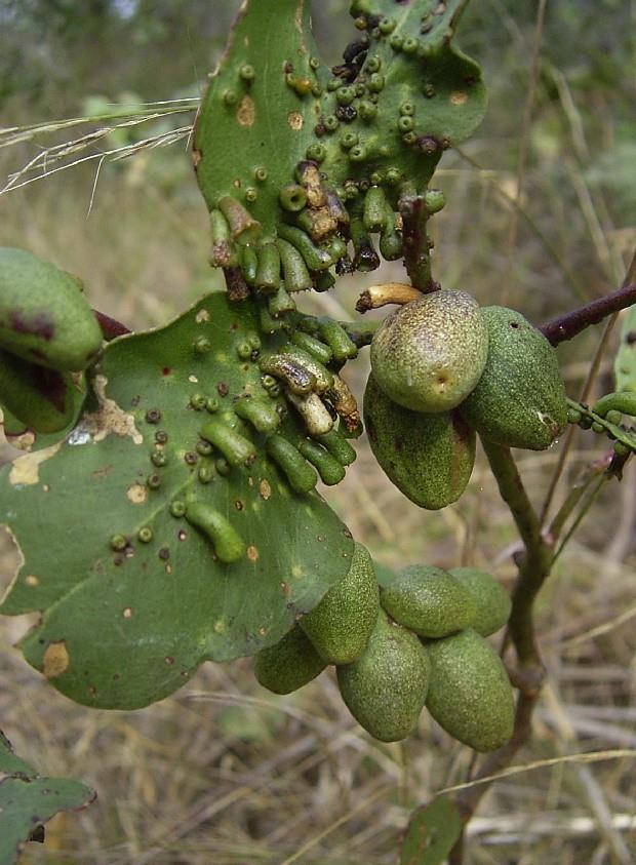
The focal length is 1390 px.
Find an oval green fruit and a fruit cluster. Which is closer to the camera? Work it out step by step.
Oval green fruit: at (517, 386), depth: about 18.4 cm
Fruit cluster: at (404, 651), depth: about 20.7 cm
Compare the depths: 18.4 < 20.7
Answer: oval green fruit
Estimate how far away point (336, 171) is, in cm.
19.1
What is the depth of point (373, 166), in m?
0.193
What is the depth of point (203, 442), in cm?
18.3
